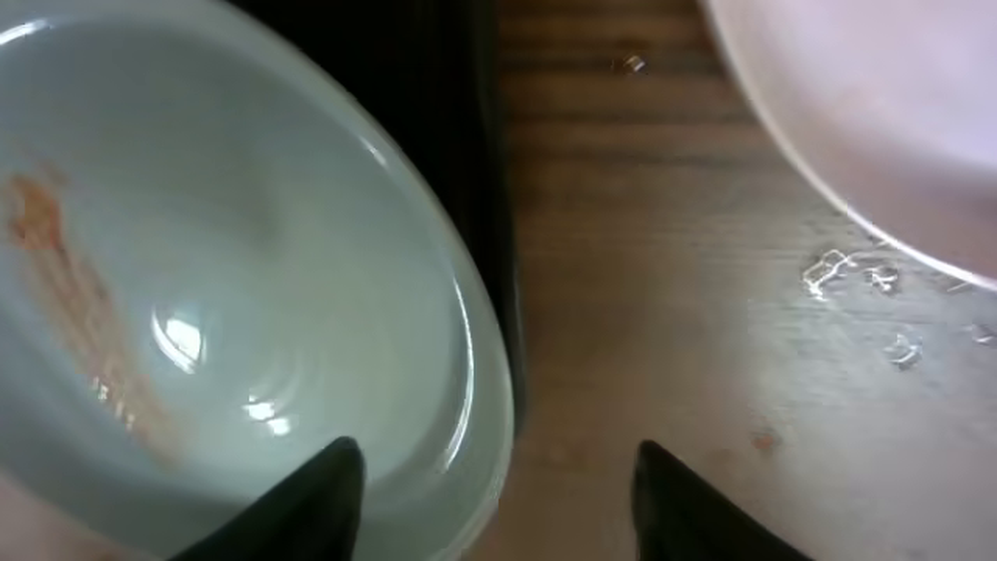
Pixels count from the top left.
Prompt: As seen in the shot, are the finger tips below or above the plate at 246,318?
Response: below

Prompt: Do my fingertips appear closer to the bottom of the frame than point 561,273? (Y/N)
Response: Y

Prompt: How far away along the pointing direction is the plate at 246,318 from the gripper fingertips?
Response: 0.056 meters

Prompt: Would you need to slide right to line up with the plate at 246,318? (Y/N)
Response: N

